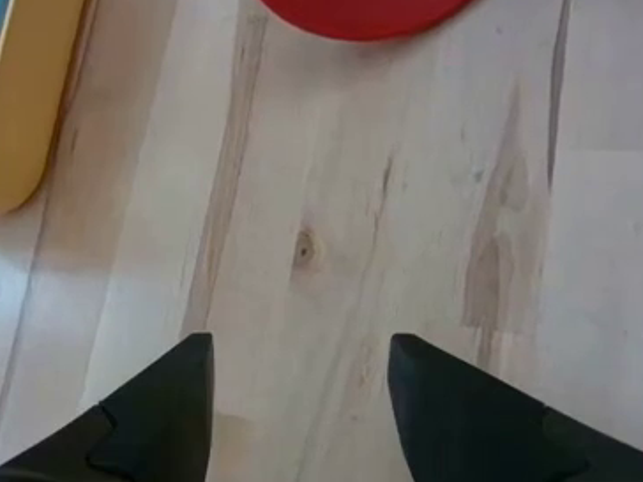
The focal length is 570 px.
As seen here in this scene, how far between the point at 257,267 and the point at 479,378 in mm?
150

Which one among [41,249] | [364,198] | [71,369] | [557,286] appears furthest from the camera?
[41,249]

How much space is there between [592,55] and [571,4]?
22 millimetres

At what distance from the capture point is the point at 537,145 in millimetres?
207

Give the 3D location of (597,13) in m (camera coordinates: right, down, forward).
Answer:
(0.095, -0.079, 0.213)

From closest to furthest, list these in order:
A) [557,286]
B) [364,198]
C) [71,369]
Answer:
[557,286] < [364,198] < [71,369]

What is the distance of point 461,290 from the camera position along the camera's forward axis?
0.661 ft

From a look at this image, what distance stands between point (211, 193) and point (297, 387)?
92 millimetres

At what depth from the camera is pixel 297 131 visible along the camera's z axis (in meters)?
0.240

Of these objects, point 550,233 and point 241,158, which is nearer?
point 550,233

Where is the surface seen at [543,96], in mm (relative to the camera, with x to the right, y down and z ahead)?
(76, -50, 211)

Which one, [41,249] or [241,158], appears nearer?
[241,158]

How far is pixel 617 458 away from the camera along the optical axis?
65 millimetres

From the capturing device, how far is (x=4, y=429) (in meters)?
0.247

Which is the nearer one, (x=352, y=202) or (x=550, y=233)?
(x=550, y=233)

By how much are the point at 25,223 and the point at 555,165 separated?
242 millimetres

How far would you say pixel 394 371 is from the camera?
0.106 meters

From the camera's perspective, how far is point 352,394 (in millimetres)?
204

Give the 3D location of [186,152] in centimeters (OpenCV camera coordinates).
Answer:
(-6.2, -4.0, 25.6)

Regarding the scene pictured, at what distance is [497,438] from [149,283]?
0.649ft

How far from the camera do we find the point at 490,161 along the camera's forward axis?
0.211 meters

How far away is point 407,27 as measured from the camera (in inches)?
9.04

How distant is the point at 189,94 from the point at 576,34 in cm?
15.8
